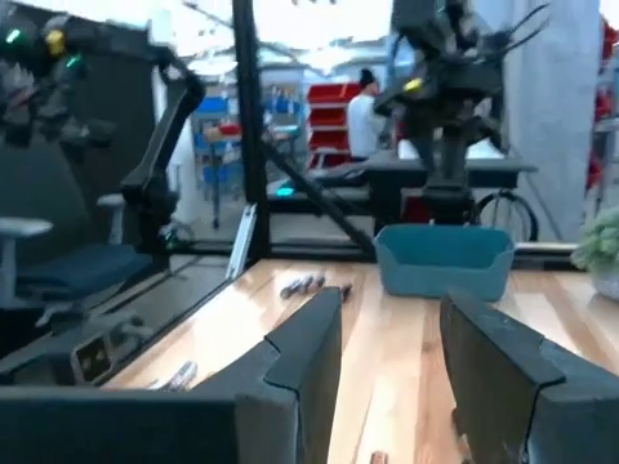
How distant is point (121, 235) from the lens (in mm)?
2333

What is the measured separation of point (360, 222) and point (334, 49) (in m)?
3.315

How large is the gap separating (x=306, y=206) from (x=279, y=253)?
32.8 centimetres

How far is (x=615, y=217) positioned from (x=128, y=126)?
259.7 cm

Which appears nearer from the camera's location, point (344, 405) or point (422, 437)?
point (422, 437)

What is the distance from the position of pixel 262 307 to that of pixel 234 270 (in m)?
0.153

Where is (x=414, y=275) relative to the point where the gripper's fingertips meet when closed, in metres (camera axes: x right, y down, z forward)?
(0.134, 0.044, 0.491)

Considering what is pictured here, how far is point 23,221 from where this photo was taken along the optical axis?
1.739 m

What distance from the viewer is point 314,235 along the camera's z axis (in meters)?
0.916

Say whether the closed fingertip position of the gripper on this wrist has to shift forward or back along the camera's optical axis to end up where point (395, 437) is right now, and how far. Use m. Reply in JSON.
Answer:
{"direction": "forward", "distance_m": 0.235}

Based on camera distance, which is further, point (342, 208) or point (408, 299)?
point (342, 208)

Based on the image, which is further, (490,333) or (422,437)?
(422,437)

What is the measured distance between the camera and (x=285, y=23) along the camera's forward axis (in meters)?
3.993

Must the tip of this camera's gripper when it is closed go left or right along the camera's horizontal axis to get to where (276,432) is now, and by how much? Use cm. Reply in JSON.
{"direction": "left", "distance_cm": 2.5}

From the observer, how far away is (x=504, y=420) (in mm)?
66

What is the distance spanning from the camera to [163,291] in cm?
273.2

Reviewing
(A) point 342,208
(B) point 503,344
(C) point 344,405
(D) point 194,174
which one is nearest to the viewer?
(B) point 503,344

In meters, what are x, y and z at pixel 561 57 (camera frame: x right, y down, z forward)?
(1.351, -0.938, 2.117)

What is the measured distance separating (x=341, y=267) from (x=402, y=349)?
30.8 centimetres

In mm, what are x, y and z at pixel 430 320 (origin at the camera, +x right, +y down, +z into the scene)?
(161, 118, 543)

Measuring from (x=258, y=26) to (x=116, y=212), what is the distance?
189.5 cm

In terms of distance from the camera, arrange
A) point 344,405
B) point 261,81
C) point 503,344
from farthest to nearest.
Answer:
point 261,81, point 344,405, point 503,344

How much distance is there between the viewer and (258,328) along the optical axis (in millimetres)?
554

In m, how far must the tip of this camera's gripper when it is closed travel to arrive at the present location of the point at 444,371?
0.365

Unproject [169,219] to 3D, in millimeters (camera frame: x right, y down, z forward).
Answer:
(-297, -26, 925)

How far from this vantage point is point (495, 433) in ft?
0.230

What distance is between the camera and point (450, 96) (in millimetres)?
522
